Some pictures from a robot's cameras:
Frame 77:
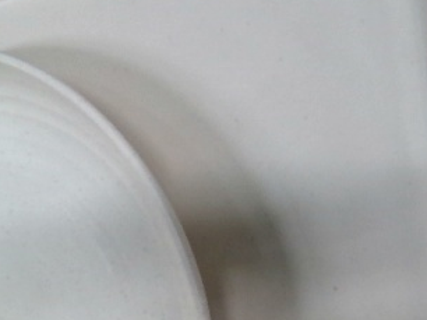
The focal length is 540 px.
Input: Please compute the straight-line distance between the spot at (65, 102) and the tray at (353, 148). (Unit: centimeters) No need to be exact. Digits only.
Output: 9
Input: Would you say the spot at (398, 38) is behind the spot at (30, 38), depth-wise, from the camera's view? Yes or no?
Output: no
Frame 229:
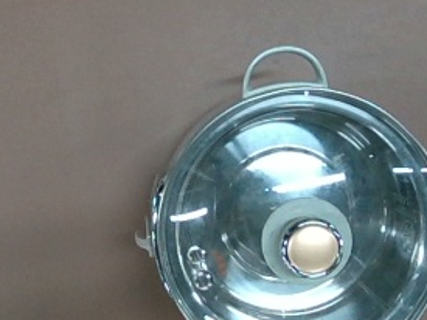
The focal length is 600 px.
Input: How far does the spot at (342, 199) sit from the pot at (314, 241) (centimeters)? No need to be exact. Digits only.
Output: 15
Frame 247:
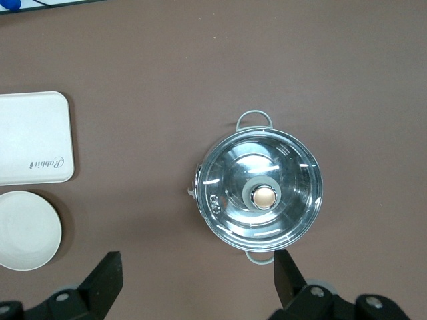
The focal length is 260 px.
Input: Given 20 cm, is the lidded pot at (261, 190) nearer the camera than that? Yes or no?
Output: no
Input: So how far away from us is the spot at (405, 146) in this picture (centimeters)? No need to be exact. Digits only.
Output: 61
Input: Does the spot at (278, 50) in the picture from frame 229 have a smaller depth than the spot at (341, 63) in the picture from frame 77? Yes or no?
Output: no
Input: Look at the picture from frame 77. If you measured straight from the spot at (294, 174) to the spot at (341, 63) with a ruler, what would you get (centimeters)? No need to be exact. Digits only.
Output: 4
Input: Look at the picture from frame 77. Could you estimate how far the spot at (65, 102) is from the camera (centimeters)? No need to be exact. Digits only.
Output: 17
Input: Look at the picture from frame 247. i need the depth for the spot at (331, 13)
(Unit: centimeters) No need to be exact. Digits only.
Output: 59
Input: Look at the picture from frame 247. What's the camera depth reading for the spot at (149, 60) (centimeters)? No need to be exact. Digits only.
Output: 61
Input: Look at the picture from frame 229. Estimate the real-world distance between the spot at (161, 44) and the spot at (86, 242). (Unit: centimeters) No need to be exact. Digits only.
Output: 22
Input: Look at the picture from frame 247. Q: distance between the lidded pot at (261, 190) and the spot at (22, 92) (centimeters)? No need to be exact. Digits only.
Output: 62
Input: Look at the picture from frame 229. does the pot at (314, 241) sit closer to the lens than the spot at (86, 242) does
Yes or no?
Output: yes
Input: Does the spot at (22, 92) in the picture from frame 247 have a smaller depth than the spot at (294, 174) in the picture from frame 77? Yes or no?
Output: no
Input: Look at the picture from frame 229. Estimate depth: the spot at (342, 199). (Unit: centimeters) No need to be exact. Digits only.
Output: 59
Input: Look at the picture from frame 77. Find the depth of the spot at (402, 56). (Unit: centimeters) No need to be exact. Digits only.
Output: 15
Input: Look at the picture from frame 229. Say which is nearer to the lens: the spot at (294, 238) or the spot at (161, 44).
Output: spot at (294, 238)
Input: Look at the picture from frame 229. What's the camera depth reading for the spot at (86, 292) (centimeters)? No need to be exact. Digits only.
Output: 63
